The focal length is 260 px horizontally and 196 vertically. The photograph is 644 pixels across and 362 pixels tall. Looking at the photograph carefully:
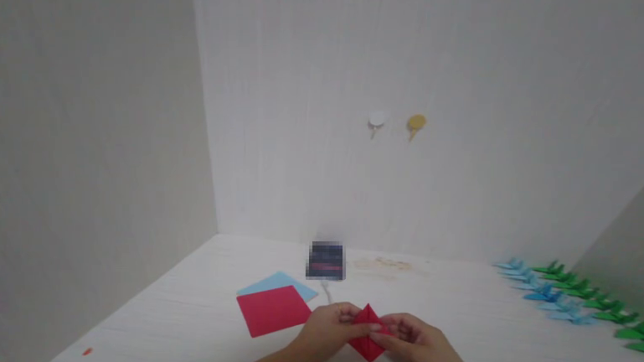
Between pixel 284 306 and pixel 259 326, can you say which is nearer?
pixel 259 326

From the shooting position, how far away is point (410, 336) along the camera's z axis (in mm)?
294

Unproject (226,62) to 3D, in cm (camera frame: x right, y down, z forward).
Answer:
(-17.7, -27.4, 53.2)

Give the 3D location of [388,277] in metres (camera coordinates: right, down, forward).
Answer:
(0.135, 0.259, 0.496)

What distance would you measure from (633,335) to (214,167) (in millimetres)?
869

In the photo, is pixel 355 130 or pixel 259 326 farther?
pixel 355 130

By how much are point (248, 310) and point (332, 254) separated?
269 mm

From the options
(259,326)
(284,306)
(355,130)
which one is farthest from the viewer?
(355,130)

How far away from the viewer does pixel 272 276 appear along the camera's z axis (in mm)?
463

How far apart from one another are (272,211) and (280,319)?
332 millimetres

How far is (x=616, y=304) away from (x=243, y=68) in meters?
0.875

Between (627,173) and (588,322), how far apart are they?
0.377 metres

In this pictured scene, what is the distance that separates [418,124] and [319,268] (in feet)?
1.349

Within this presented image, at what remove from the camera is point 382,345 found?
26.8 cm

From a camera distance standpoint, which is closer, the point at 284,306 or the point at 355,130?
the point at 284,306

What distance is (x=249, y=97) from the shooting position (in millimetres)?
546

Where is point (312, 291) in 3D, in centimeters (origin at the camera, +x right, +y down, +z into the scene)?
(-1.6, 26.0, 42.2)

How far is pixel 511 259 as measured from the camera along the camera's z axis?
0.608 m

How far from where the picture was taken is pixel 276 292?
41.1 centimetres

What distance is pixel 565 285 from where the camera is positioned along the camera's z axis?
0.545 m

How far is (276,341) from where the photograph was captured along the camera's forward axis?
0.305 metres

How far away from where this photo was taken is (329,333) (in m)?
0.252

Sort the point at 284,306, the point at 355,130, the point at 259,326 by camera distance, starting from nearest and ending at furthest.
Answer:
the point at 259,326, the point at 284,306, the point at 355,130
